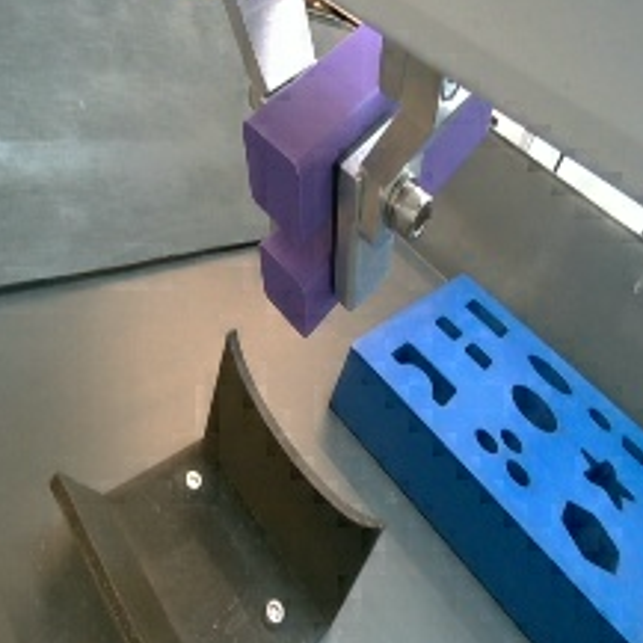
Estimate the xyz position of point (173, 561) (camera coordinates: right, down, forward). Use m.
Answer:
(-0.080, 0.097, 0.242)

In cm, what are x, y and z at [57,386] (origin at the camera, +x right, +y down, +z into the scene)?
(-17.2, 3.2, 29.2)

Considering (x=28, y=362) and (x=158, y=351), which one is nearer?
(x=28, y=362)

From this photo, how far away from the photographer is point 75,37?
0.374 m

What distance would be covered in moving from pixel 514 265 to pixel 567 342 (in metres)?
0.092

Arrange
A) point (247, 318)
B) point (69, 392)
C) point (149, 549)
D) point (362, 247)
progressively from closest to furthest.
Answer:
point (362, 247) → point (149, 549) → point (69, 392) → point (247, 318)

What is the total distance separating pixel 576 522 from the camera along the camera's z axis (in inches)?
13.36

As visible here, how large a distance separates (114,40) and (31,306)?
193mm

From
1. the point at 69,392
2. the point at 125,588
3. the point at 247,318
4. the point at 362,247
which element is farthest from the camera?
the point at 247,318

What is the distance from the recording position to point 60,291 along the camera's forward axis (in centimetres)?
34.5

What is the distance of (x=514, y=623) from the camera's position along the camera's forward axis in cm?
31.3

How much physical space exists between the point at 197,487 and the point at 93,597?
0.069 meters

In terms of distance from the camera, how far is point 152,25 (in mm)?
428

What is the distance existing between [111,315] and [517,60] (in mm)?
340

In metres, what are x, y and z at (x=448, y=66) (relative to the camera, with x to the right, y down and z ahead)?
(0.021, -0.032, 0.079)

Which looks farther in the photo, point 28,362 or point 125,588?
point 28,362

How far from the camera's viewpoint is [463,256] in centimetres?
61.5

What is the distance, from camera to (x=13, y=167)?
33.0cm

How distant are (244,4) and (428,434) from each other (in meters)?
0.251

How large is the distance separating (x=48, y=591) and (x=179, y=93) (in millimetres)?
346

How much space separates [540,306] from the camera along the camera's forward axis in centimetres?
56.8

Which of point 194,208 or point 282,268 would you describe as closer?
point 282,268

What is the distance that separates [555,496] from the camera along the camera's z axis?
1.085ft
